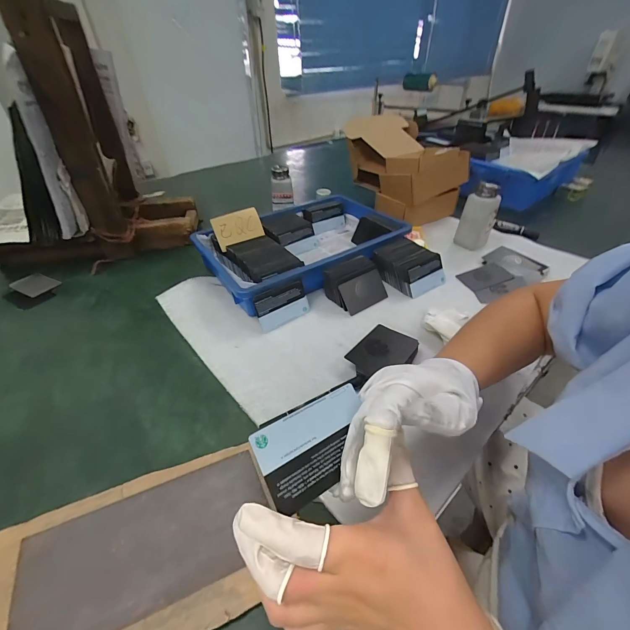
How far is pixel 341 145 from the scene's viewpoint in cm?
126.2

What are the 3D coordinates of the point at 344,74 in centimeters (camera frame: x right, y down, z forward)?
(20.2, -161.9, 207.8)

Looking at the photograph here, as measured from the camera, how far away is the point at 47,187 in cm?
47.8

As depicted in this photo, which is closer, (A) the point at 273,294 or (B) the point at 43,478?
(B) the point at 43,478

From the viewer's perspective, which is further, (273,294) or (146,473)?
(273,294)

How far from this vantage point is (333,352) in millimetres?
437

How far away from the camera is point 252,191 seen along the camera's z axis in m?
1.026

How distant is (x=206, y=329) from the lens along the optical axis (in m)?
0.475

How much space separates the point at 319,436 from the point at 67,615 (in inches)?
9.28

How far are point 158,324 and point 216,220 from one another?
0.691 feet

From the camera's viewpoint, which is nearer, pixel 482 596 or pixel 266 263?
pixel 482 596

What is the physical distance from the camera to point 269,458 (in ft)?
0.638

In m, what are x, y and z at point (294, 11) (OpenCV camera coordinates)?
(-0.104, -1.549, 1.571)

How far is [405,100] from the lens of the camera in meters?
2.233

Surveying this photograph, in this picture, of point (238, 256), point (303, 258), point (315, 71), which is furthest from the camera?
point (315, 71)

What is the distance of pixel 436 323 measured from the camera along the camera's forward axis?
0.445 metres

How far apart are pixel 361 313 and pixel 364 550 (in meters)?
0.357

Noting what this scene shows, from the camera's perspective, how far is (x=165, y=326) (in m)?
0.486

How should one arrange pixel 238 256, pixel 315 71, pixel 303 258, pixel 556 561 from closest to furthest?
pixel 556 561, pixel 238 256, pixel 303 258, pixel 315 71

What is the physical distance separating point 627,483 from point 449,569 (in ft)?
0.420

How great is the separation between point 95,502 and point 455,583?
311 millimetres

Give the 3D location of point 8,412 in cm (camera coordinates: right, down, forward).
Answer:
(-36.4, 11.6, 36.5)

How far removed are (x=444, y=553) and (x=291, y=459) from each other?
4.26 inches
